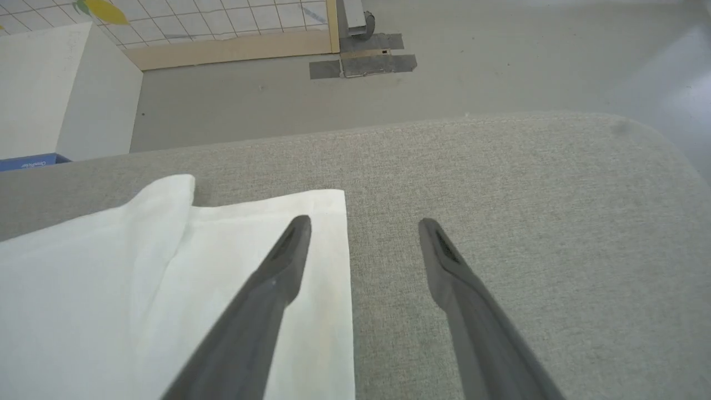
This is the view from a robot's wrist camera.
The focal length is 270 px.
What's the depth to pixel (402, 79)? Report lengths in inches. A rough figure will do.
25

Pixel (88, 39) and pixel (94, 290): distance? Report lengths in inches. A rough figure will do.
25

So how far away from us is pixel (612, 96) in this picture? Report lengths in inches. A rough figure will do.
25

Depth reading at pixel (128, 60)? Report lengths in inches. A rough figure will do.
23

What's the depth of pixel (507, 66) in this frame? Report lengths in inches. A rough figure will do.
25

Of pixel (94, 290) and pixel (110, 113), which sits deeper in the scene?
pixel (110, 113)

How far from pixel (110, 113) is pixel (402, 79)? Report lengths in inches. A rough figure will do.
25

